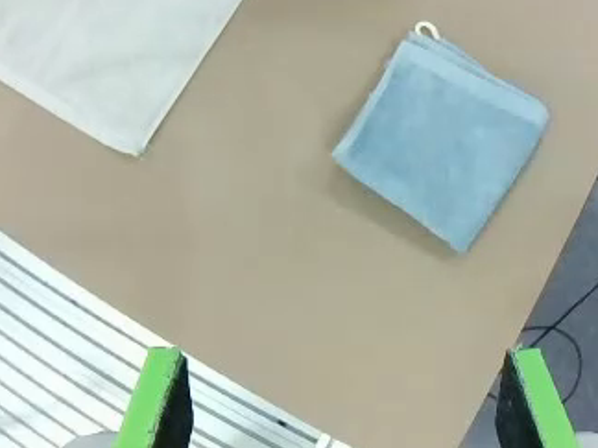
Ignore everything else; how wide is the blue-grey towel at (443, 135)?
=> 6.8 inches
In this picture, how far from the camera is the blue-grey towel at (443, 135)?
=> 27.1 inches
